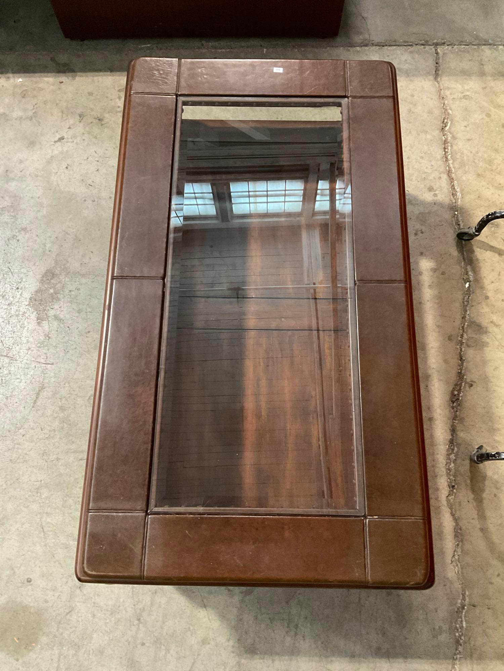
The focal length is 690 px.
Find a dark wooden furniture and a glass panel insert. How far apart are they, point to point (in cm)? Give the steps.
Dark wooden furniture: pixel (257, 336), depth ≈ 170.9 cm
Glass panel insert: pixel (258, 313), depth ≈ 172.5 cm
Offset in the image plane ≈ 5.7 cm
Depth offset = 172.5 − 170.9 = 1.6 cm
Straight-line distance = √(offset in the image plane² + depth offset²) = √(5.7² + 1.6²) = 5.9 cm
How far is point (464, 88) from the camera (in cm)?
227.1
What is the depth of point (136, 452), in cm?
149.9
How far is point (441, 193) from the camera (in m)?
2.156
